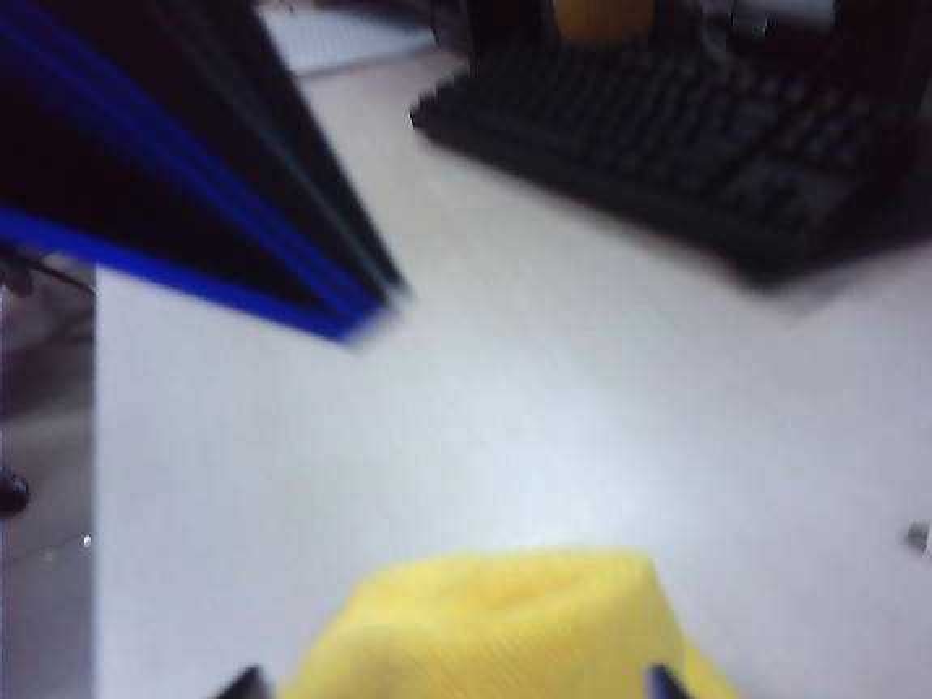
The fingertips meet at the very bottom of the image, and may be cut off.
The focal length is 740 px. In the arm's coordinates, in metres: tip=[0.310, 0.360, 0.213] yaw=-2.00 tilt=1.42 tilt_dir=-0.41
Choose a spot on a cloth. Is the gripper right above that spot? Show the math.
Cloth: pixel (459, 665)
Spot straight below the gripper: below the picture
Error right in the picture: about -0.013 m
Error up in the picture: about 0.037 m
Picture right, in the arm's axes = (cos(yaw), sin(yaw)) = (cos(-2.00), sin(-2.00)) = (-0.416, -0.909)
Picture up, in the arm's axes = (-sin(yaw), cos(yaw)) = (0.909, -0.416)
Move = error right * picture right + error up * picture up = -0.013 * (-0.416, -0.909) + 0.037 * (0.909, -0.416) = (0.039, -0.004) m
Target = tip + move = (0.310, 0.360) + (0.039, -0.004) = (0.349, 0.356) m
Distance to move = sqrt(0.039^2 + (-0.004)^2) = 0.039 m
Lined up (within 0.02 m)? 0.039 >= 0.02, so no
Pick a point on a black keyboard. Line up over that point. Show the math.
Black keyboard: pixel (748, 161)
Spot straight below the gripper: below the picture
Error right in the picture: about 0.126 m
Error up in the picture: about 0.392 m
Picture right, in the arm's axes = (cos(yaw), sin(yaw)) = (cos(-2.00), sin(-2.00)) = (-0.416, -0.909)
Picture up, in the arm's axes = (-sin(yaw), cos(yaw)) = (0.909, -0.416)
Move = error right * picture right + error up * picture up = 0.126 * (-0.416, -0.909) + 0.392 * (0.909, -0.416) = (0.304, -0.278) m
Target = tip + move = (0.310, 0.360) + (0.304, -0.278) = (0.614, 0.082) m
Distance to move = sqrt(0.304^2 + (-0.278)^2) = 0.412 m
Lined up before the move (within 0.02 m)? 0.412 >= 0.02, so no
